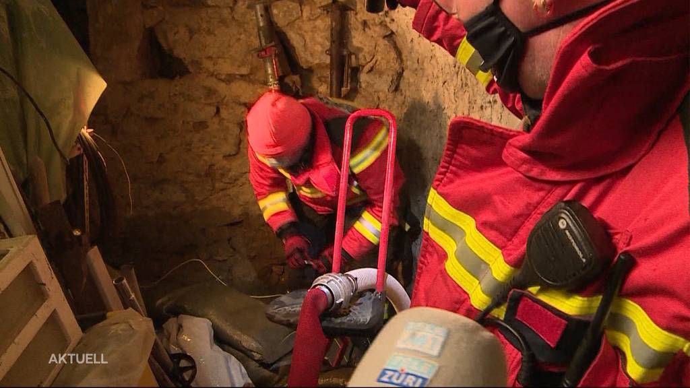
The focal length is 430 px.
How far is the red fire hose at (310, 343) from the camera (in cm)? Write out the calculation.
Edge pixels: (319, 287), (303, 387)
Actual span ≈ 17.4 cm
Apparent span = √((319 − 303)² + (387 − 287)²) = 101 px
Distance = focal length × actual span ÷ apparent span = 430 × 17.4 ÷ 101 = 74.1 cm
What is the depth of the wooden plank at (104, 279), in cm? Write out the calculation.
Edge pixels: (89, 249), (117, 310)
Actual span ≈ 21.0 cm
Apparent span = √((117 − 89)² + (310 − 249)²) = 67 px
Distance = focal length × actual span ÷ apparent span = 430 × 21.0 ÷ 67 = 134.8 cm
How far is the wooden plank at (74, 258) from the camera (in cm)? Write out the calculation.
Edge pixels: (48, 203), (91, 313)
Actual span ≈ 33.4 cm
Apparent span = √((91 − 48)² + (313 − 203)²) = 118 px
Distance = focal length × actual span ÷ apparent span = 430 × 33.4 ÷ 118 = 121.7 cm
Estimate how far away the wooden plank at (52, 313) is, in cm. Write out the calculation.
Edge pixels: (38, 241), (33, 385)
Actual span ≈ 25.8 cm
Apparent span = √((38 − 33)² + (385 − 241)²) = 144 px
Distance = focal length × actual span ÷ apparent span = 430 × 25.8 ÷ 144 = 77.0 cm
